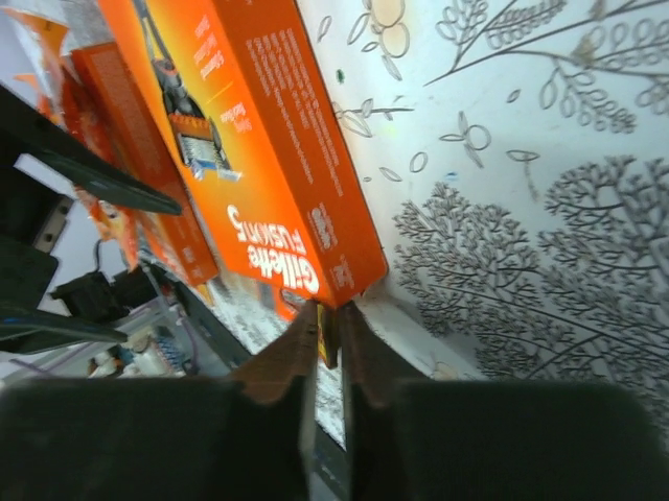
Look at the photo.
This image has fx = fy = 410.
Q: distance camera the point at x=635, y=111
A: It's about 66 millimetres away.
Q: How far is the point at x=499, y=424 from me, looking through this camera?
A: Maybe 32 millimetres.
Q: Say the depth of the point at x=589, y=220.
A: That's 80 millimetres.
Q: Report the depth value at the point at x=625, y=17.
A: I'd say 61 millimetres.
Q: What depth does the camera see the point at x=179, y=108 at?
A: Looks like 161 millimetres.
